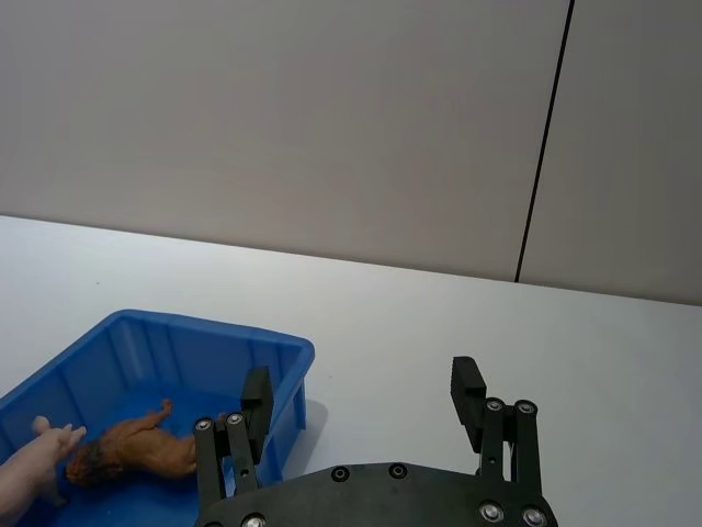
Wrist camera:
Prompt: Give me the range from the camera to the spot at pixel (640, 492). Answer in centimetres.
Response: approximately 29.5 cm

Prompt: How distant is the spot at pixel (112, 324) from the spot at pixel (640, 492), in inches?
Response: approximately 16.0 in

